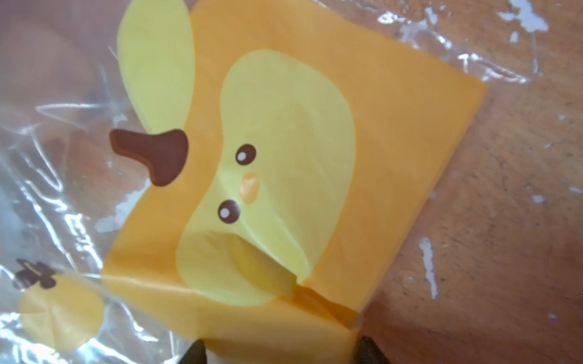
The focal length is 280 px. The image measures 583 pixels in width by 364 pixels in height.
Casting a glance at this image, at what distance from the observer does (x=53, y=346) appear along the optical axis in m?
0.112

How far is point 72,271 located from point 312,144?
110 mm

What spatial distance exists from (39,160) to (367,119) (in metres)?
0.138

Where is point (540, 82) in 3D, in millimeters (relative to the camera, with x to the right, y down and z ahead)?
(85, -31, 100)

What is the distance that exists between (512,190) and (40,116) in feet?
0.616

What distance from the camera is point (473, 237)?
9.8 centimetres

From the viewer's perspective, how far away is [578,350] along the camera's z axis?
3.55 inches

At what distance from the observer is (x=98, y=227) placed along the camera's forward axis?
0.376 ft

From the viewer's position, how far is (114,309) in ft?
0.362

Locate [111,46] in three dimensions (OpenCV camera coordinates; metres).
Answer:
(-0.077, -0.054, 0.121)

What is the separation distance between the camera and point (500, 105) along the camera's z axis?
0.101 m

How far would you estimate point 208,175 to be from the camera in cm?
10.8

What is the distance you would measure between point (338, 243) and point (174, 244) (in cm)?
6.2

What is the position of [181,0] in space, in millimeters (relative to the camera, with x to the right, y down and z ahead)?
(-46, -70, 119)

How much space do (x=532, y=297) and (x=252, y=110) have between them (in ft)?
0.367

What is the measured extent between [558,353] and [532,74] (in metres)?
0.086

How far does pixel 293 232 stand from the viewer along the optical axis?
0.101 m

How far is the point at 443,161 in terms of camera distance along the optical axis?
10.1 centimetres
